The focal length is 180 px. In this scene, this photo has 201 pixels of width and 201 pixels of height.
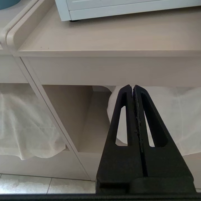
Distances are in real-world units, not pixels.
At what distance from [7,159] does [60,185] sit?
0.331 meters

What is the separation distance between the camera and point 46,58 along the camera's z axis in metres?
0.385

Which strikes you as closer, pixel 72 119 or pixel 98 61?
pixel 98 61

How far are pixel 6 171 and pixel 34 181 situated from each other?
167 millimetres

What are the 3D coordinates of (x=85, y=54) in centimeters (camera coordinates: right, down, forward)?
(-2.9, -8.8, 35.8)

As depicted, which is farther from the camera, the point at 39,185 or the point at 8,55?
the point at 39,185

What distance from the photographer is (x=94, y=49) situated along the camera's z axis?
34.9cm

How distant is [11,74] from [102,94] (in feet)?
1.753

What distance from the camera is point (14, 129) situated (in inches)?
30.06

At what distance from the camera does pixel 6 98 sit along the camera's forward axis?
2.364ft

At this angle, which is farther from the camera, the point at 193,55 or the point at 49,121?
the point at 49,121

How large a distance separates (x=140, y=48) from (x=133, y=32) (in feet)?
0.180

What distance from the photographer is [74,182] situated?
1.065 meters

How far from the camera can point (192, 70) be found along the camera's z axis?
34.8cm

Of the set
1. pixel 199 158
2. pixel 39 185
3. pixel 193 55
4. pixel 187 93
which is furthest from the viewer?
pixel 39 185

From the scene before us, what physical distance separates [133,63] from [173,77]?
9.2 cm

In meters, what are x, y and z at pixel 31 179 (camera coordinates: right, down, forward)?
(-0.400, 0.468, 1.117)

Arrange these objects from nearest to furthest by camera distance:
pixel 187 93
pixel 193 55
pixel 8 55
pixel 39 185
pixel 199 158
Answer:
pixel 193 55, pixel 8 55, pixel 187 93, pixel 199 158, pixel 39 185

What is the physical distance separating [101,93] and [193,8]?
603 millimetres

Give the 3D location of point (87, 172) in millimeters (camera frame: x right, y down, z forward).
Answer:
(-61, 361, 928)

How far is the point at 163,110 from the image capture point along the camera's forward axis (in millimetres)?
596

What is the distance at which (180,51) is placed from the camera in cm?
31.7

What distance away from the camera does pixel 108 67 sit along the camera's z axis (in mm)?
375
